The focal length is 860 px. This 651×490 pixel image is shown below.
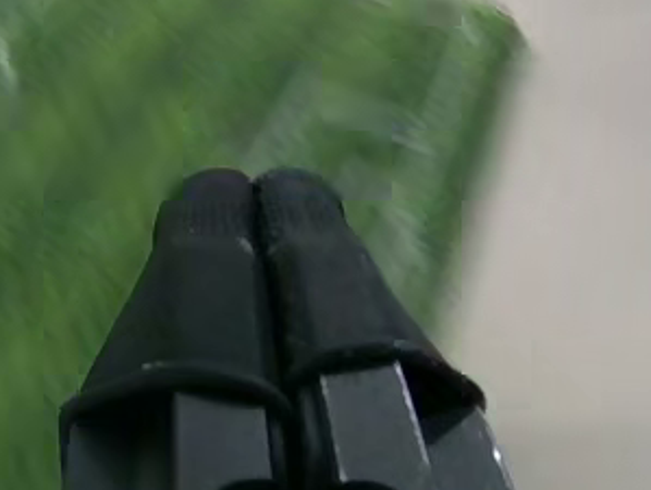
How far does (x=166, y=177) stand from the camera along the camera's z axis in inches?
6.63

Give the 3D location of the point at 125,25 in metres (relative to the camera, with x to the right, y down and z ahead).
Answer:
(-0.047, -0.052, 0.196)

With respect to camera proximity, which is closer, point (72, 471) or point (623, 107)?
point (72, 471)

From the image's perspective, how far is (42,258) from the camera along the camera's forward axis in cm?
15.1

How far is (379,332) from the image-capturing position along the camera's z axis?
0.071 meters

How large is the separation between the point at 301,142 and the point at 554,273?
5.5 centimetres

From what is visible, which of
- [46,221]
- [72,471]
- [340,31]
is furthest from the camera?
[340,31]

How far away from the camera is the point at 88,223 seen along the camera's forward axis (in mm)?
158

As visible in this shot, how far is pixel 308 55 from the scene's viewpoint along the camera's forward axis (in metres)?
0.199

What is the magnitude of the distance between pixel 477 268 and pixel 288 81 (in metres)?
0.060

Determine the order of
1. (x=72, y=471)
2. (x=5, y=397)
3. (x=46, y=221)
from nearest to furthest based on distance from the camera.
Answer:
(x=72, y=471), (x=5, y=397), (x=46, y=221)

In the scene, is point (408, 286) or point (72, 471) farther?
point (408, 286)

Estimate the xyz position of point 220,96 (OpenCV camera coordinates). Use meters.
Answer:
(-0.023, -0.033, 0.186)

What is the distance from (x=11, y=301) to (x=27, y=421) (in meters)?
0.023

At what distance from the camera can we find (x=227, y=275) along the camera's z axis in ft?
0.239

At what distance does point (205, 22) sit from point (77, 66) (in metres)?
0.034

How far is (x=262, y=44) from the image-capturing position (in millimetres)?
200

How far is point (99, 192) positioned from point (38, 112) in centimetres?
2.7

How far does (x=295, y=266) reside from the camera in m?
0.076

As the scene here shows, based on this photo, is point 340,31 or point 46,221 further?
point 340,31

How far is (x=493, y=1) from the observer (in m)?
0.227

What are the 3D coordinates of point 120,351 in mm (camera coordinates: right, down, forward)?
(-16, 8, 66)
